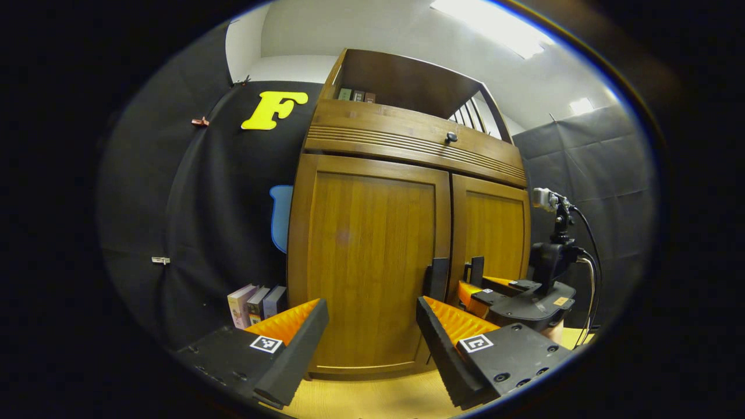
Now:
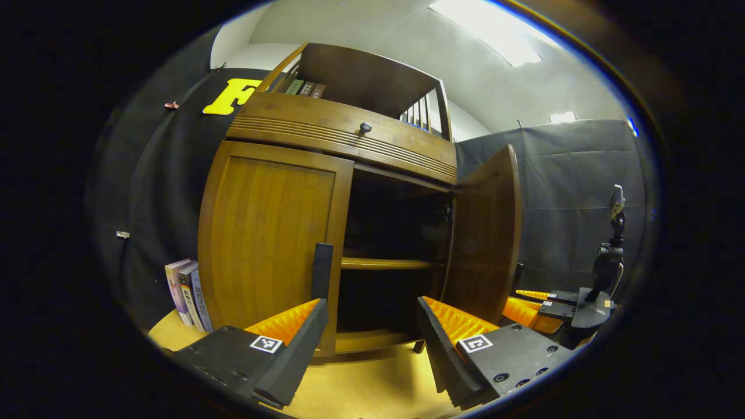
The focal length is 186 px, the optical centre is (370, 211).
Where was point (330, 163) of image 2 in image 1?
[428, 175]
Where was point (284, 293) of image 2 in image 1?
[391, 313]
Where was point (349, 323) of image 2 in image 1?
hidden
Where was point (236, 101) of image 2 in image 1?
[277, 115]
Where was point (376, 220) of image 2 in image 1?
hidden
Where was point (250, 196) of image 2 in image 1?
[351, 215]
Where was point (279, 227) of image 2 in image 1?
[388, 246]
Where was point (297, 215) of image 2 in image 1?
[405, 232]
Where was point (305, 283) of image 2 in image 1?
[413, 300]
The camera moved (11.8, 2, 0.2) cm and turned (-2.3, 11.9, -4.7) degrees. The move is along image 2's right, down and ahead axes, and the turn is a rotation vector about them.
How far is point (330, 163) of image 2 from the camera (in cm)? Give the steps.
In image 1: (428, 175)
Lens distortion: too large to triangulate
Depth by eye ~ 33.1 cm
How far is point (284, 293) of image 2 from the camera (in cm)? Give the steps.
In image 1: (391, 313)
Lens distortion: too large to triangulate
Depth by eye ~ 28.3 cm
